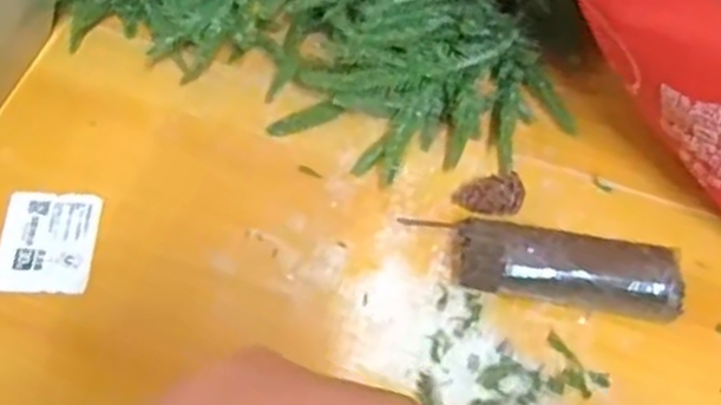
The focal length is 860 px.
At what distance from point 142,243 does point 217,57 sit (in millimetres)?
133

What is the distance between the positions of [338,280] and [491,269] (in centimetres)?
8.0

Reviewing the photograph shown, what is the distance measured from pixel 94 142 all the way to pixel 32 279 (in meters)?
0.09

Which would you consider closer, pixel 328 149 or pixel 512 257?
pixel 512 257

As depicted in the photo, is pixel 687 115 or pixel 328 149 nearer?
pixel 687 115

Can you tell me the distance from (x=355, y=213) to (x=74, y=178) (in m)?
0.16

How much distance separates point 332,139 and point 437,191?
6.8cm

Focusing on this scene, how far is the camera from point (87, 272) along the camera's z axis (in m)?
0.44

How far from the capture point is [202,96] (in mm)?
509

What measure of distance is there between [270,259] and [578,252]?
6.24 inches

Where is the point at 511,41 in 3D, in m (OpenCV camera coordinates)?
(0.087, -0.093, 0.498)

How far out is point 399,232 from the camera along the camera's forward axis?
0.47 metres

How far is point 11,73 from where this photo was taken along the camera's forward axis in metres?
0.49

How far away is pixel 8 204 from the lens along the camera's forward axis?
17.90 inches

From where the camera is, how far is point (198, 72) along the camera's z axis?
1.653 ft

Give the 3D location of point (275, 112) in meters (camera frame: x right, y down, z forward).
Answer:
(-0.050, -0.053, 0.502)

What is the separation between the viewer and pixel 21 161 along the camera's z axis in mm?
468

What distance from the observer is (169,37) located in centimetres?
49.4

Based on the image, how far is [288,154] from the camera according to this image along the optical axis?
487 millimetres

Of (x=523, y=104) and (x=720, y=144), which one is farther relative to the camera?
(x=523, y=104)

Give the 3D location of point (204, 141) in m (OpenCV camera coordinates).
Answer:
(-0.090, -0.035, 0.490)
